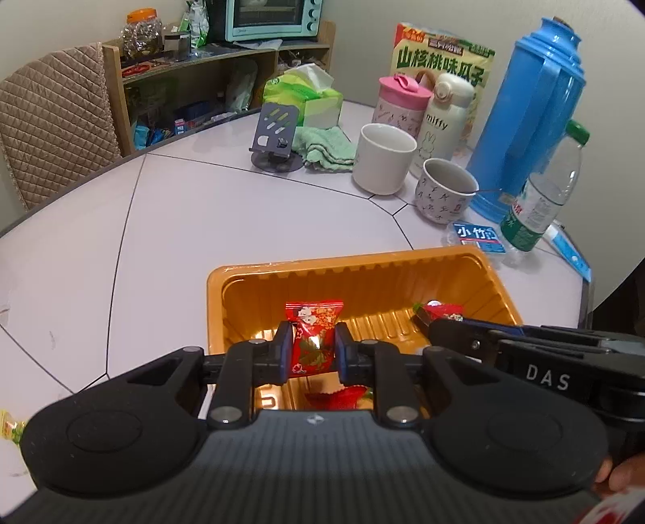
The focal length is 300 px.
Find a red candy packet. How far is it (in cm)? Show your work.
Pixel: (312, 330)
Edge pixels: (313, 301), (317, 375)
Apparent span = √((317 - 313)² + (375 - 301)²) = 74 px
Physical span ≈ 4.0 cm
Depth = focal length · physical span / apparent span = 300 · 4.0 / 74 = 16.2 cm
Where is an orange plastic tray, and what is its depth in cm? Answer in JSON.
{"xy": [363, 265], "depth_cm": 26.1}
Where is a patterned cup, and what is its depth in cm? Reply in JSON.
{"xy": [443, 189], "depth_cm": 36.1}
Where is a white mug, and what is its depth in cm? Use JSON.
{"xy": [383, 157], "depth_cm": 38.7}
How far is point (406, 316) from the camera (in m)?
0.308
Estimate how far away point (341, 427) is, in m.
0.057
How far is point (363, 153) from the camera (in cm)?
40.1
